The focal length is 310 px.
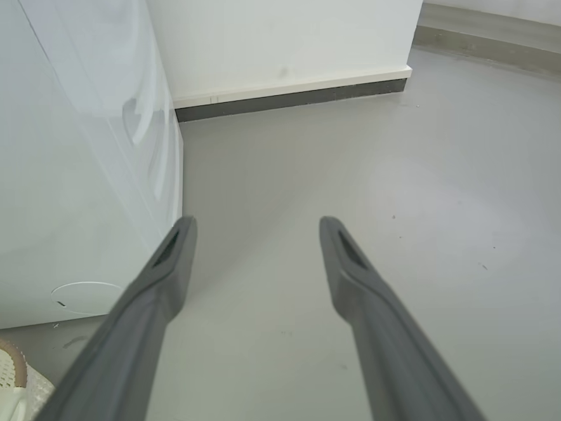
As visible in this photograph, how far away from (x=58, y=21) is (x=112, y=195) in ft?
0.51

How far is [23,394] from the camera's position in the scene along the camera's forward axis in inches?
11.75

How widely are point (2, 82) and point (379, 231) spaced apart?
0.60m

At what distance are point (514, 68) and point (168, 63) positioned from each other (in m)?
1.11

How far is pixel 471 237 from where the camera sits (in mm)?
628

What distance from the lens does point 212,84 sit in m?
0.85

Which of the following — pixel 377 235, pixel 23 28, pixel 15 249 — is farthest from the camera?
pixel 377 235

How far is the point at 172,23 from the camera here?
0.71 metres

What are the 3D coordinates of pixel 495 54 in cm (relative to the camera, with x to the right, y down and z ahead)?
(74.7, -54.3, 111.6)

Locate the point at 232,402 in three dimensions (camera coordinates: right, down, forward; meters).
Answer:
(-0.068, 0.273, 0.435)

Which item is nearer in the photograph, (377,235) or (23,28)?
(23,28)

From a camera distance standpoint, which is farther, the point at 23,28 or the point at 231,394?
the point at 231,394

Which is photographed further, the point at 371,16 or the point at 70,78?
the point at 371,16

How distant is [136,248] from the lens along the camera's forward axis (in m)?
0.37

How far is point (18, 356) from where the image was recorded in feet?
1.06

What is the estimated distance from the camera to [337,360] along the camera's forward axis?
1.565 feet

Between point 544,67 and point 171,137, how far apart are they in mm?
1232

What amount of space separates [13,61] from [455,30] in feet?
4.49

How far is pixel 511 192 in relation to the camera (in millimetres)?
704

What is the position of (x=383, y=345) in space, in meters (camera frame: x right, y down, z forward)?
(0.023, 0.030, 0.072)

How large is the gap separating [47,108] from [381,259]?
0.55 meters

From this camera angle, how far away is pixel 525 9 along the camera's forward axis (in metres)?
1.22

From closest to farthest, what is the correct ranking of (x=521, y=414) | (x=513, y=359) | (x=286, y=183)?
(x=521, y=414) < (x=513, y=359) < (x=286, y=183)
